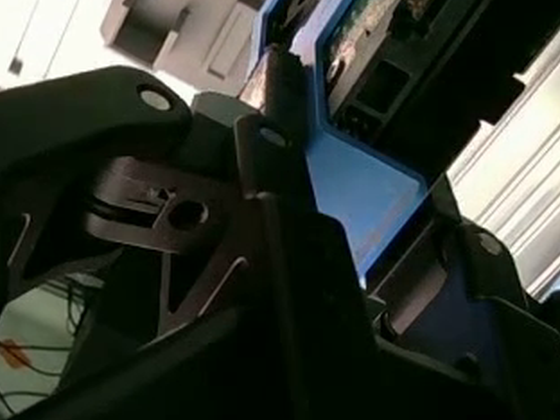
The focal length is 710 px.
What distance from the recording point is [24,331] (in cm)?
156.1

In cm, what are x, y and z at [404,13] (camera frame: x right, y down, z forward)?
(2.2, -3.5, 12.6)

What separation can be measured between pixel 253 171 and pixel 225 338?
0.031m

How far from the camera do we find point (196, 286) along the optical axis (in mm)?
105

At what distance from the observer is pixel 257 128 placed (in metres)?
0.116

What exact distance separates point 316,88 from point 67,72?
0.392m

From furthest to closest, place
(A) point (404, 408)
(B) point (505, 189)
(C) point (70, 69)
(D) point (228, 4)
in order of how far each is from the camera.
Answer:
(B) point (505, 189), (C) point (70, 69), (D) point (228, 4), (A) point (404, 408)

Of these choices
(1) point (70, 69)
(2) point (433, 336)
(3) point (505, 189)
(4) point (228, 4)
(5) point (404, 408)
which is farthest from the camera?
(3) point (505, 189)

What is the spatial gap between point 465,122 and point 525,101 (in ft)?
1.281

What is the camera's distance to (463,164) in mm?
525

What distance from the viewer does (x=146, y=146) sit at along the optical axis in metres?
0.103

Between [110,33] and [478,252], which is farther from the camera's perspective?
[110,33]

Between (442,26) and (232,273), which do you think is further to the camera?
(442,26)

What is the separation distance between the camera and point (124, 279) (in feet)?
4.447

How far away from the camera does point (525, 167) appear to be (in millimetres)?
524

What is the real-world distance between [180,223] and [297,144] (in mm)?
24

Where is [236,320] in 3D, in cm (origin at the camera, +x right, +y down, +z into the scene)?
(-0.5, 1.3, 8.4)

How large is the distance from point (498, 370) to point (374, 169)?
5.0 centimetres

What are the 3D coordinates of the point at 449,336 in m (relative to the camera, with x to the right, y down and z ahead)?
(0.027, 0.020, 0.111)

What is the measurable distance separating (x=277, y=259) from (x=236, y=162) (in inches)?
1.06

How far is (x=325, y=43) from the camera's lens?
0.156 meters

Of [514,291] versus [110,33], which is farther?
[110,33]

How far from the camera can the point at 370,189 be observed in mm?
135
